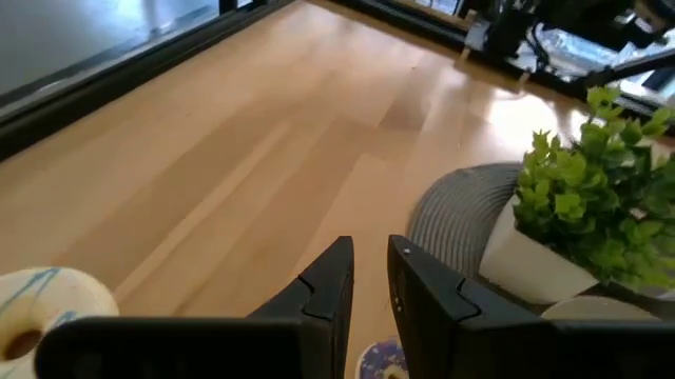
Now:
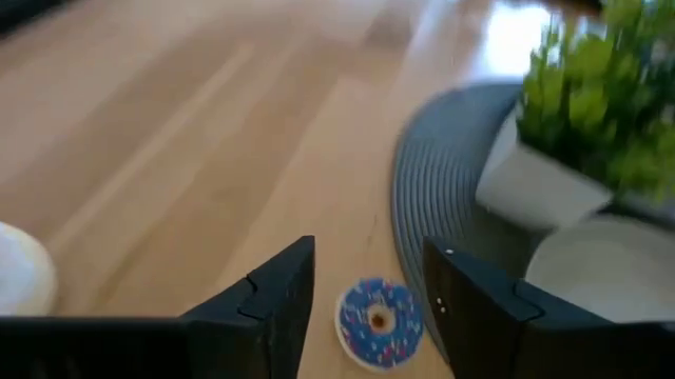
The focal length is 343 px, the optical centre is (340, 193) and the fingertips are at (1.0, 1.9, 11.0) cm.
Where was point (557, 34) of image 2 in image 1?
[546, 139]
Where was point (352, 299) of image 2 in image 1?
[370, 358]
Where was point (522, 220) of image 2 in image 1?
[523, 294]
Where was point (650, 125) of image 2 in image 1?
[621, 223]
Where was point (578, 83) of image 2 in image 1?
[562, 188]
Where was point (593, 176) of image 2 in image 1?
[580, 263]
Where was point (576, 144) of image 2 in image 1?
[564, 234]
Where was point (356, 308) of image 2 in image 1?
[374, 367]
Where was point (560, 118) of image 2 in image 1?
[550, 210]
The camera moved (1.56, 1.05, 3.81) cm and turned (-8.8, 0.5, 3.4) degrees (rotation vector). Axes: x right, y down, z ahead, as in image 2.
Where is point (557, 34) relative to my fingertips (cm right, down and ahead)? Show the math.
In image 1: (546, 139)
Lens distortion: small, but there's too little parallax to triangulate reliably
Estimated depth: about 17.3 cm
Right of the camera: about 11.1 cm
Down from the camera: about -8.2 cm
From the fingertips = (right, down, depth) - fingertips = (11.1, -8.2, 17.3) - (1.0, 1.9, 11.0) = (10.1, -10.1, 6.3) cm
Would closing now pinch that exact spot? no
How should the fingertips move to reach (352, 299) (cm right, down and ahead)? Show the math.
In image 1: (370, 358)
Lens distortion: small
Corrected for the turn = (370, 358) rotated by (8.8, -0.5, -3.4) degrees = (373, 295)
Parallax in x = 373 - 352 = 21 px
Pixels from centre = 373 - 340 = 33 px
Depth = (focal length * move right - pixels from centre * move ahead) / parallax = (343 * 1.56 - 33 * 3.81) / 21 = (535.08 - 125.73) / 21 = 409.35 / 21 = 19.5 cm
Right of the camera = (x - centre x) * depth / focal length = (352 - 340) * 19.5 / 343 = 0.7 cm
Down from the camera = (y - centre y) * depth / focal length = (299 - 193) * 19.5 / 343 = 6.0 cm
From the fingertips = (right, down, depth) - fingertips = (0.7, 6.0, 19.5) - (1.0, 1.9, 11.0) = (-0.3, 4.1, 8.5) cm
Would closing now pinch that exact spot? no
